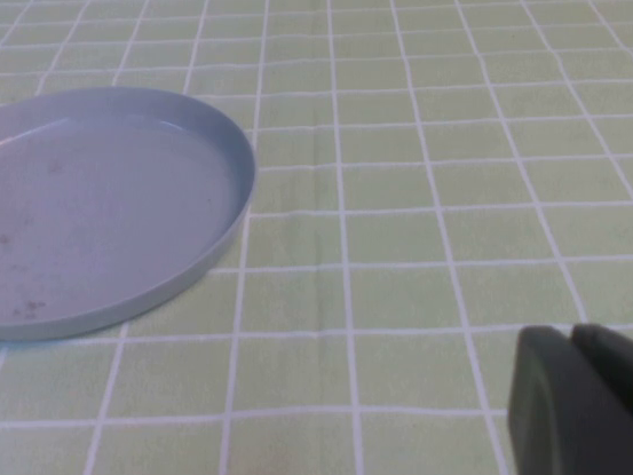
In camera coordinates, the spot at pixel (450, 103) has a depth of 44.1 cm.
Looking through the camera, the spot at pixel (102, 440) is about 26.4 cm away.
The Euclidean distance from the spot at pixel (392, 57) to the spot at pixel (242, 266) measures 22.6 cm.
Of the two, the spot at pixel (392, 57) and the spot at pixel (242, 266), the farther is the spot at pixel (392, 57).
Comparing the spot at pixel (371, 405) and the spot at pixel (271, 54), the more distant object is the spot at pixel (271, 54).
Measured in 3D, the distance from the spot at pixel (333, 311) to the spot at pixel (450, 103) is 19.2 cm.
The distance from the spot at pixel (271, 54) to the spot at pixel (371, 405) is 30.4 cm.
